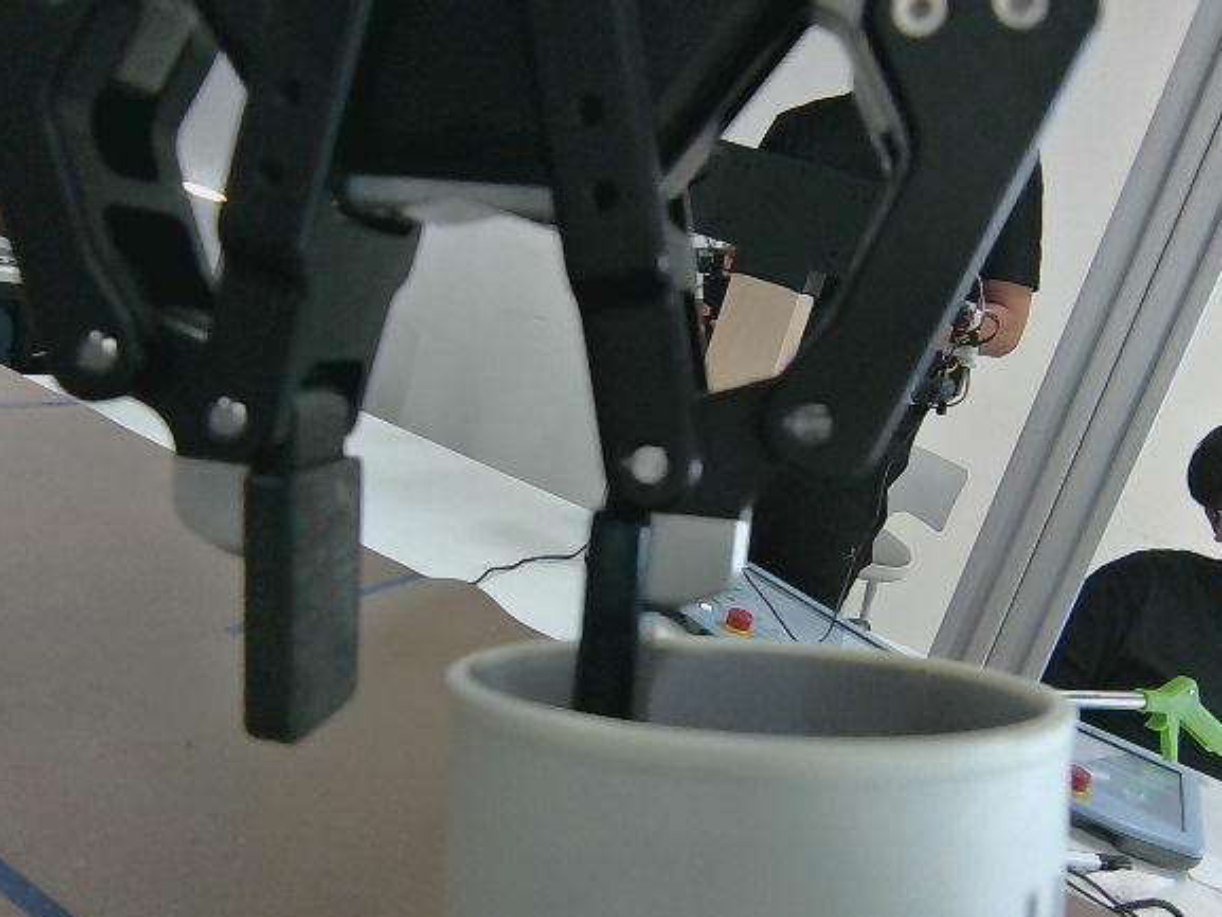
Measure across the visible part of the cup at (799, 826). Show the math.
Physical span: about 7.4 cm
Endpoints: (450, 826), (1066, 826)
Span in the image = 1066 - 450 = 616 px
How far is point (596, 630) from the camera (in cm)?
12.9
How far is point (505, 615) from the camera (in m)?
0.731
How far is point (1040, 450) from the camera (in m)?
0.544
